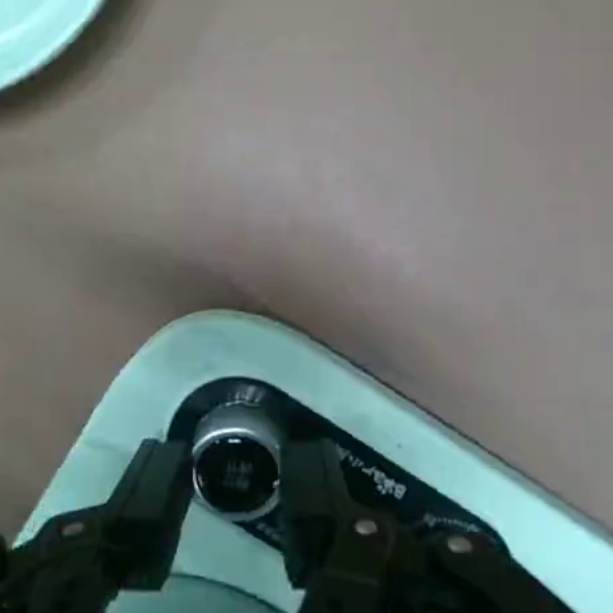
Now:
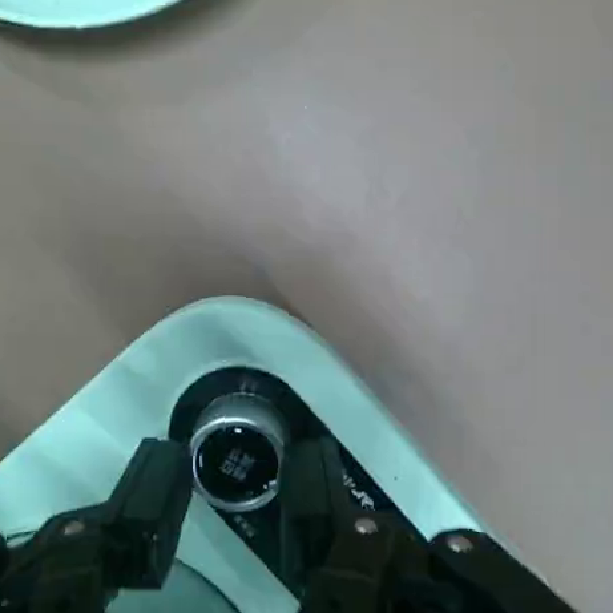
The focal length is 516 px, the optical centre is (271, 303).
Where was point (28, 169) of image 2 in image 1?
out of view
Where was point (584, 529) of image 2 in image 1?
[612, 443]
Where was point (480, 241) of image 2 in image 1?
[428, 191]
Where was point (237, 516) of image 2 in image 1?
[258, 524]
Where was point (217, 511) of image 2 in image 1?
[238, 524]
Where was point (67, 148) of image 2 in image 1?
[7, 215]
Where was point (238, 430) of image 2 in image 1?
[234, 440]
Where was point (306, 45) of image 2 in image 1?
[205, 51]
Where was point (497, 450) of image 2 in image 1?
[504, 389]
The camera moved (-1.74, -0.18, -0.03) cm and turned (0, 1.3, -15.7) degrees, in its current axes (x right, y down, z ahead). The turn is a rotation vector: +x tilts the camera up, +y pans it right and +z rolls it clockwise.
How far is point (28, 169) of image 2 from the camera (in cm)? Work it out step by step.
In image 1: out of view, so can't triangulate
Estimated depth ~ 22.7 cm
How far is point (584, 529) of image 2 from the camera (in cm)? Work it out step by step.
In image 1: (612, 443)
Lens distortion: small
Without the rotation = (612, 443) rotated by (0, -1.3, 15.7) degrees = (546, 525)
Shift in x = 546 - 584 = -38 px
Pixels from centre = 546 - 271 = 275 px
Depth = (focal length * move right - pixels from centre * move ahead) / shift = (516 * (-1.74) - 275 * (-0.03)) / (-38) = (-897.84 - (-8.25)) / (-38) = -889.59 / (-38) = 23.4 cm
